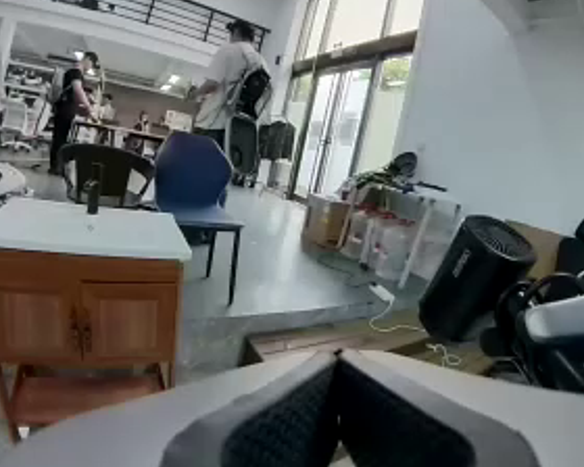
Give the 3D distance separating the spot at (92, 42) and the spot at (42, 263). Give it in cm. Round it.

The spot at (42, 263) lies at a distance from the spot at (92, 42) of about 719 centimetres.

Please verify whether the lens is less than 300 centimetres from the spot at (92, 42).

no

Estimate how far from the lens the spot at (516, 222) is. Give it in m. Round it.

The camera is separated from the spot at (516, 222) by 2.14 metres.

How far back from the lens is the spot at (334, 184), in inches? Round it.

In this image, the depth of the spot at (334, 184) is roughly 186 inches.

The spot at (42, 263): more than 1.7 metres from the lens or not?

no

